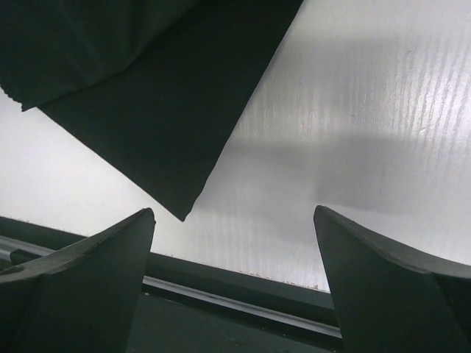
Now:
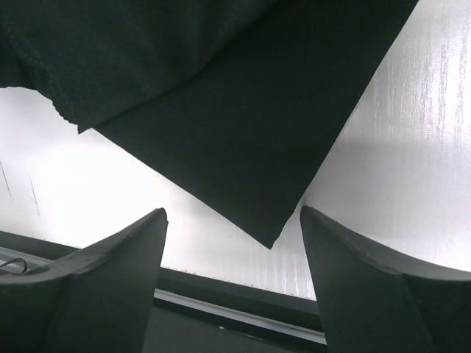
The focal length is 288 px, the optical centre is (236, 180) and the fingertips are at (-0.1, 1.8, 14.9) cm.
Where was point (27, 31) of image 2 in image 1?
out of view
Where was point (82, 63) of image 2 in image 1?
[25, 47]
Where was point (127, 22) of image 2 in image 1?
[67, 17]
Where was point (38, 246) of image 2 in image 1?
out of view
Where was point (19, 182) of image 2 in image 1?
out of view
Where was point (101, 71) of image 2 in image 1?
[44, 57]
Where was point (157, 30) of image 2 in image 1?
[94, 27]
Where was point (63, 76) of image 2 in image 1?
[8, 57]
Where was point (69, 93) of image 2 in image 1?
[14, 74]
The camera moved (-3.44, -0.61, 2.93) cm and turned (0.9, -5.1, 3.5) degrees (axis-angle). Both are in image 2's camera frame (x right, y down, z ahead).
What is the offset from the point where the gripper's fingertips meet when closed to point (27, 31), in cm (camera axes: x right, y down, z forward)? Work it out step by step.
Match in image 1: out of view, so can't triangulate
Estimated depth ~ 17.4 cm
Right of the camera ~ -12.8 cm
Down from the camera ~ -9.1 cm
From the fingertips = (right, down, depth) - fingertips = (-12.8, -9.1, 17.4) - (-0.1, 1.8, 14.9) = (-12.7, -10.9, 2.5) cm
Would the fingertips close on that exact spot? no
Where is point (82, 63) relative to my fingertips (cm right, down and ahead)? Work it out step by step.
Match in image 1: (25, 47)
Lens distortion: small
With the camera's turn undone = (25, 47) rotated by (-0.9, 5.1, -3.5) degrees = (56, 72)
Shift in x = 56 - 82 = -26 px
Pixels from centre = 56 - 236 = -180 px
Depth = (focal length * move right - pixels from centre * move ahead) / shift = (288 * (-3.44) - (-180) * 2.93) / (-26) = (-990.72 - (-527.4)) / (-26) = -463.32 / (-26) = 17.8 cm
Right of the camera ~ -9.7 cm
Down from the camera ~ -7.3 cm
From the fingertips = (right, down, depth) - fingertips = (-9.7, -7.3, 17.8) - (-0.1, 1.8, 14.9) = (-9.6, -9.1, 2.9) cm
Would the fingertips close on that exact spot? no
